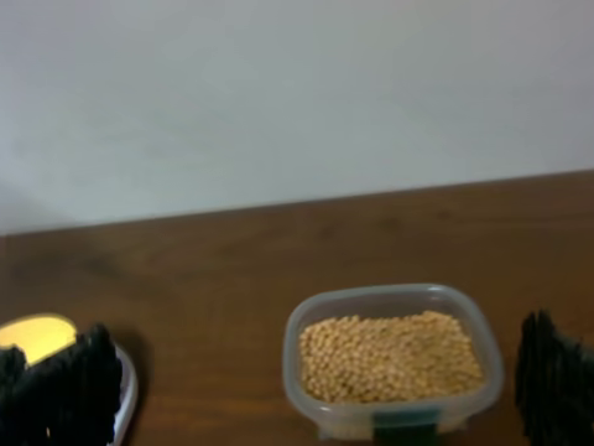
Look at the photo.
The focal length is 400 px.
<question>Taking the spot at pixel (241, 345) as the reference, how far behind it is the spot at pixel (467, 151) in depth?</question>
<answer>I'd say 166 millimetres.</answer>
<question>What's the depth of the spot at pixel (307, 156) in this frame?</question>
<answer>Around 595 millimetres.</answer>
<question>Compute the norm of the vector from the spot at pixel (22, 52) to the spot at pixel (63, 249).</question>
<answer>282 millimetres</answer>
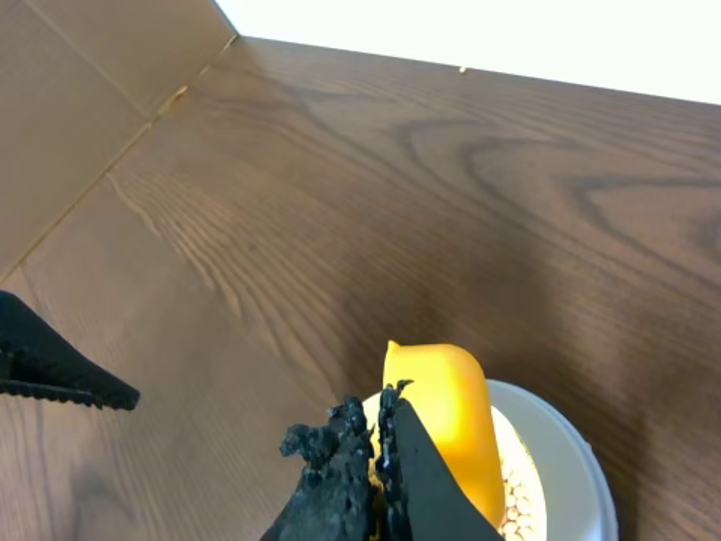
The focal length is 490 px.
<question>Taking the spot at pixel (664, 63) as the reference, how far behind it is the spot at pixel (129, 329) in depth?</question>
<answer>I'd say 194 millimetres.</answer>
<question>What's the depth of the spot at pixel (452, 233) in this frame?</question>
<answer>Around 411 millimetres.</answer>
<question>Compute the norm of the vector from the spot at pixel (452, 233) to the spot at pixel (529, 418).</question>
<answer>183 millimetres</answer>
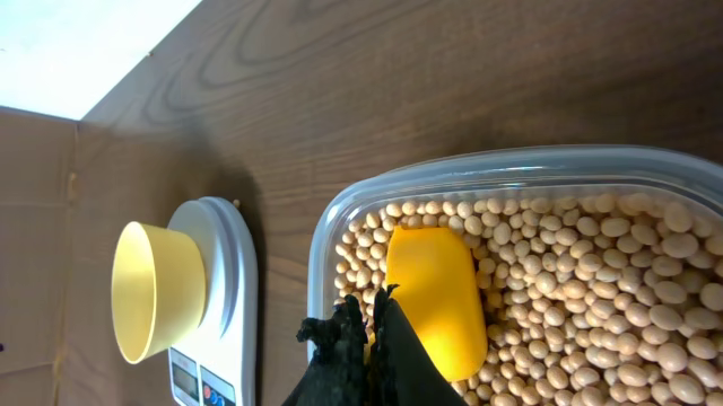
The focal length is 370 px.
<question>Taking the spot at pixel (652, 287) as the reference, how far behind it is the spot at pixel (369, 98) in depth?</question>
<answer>I'd say 149 millimetres.</answer>
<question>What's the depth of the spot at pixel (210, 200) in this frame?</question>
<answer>Around 354 millimetres.</answer>
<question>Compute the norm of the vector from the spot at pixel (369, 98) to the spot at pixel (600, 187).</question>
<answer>171 millimetres</answer>
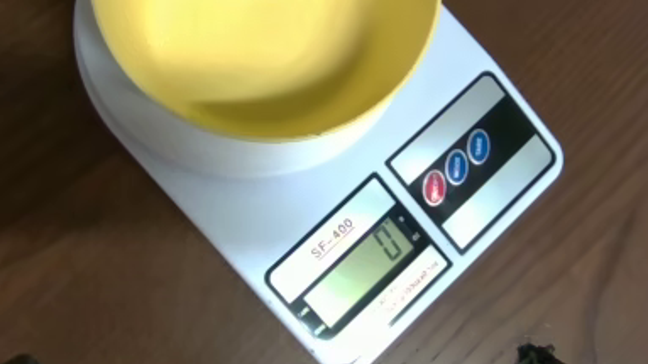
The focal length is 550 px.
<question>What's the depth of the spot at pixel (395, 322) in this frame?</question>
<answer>Around 244 millimetres.</answer>
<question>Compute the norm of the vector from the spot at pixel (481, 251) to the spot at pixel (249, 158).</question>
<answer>117 millimetres</answer>
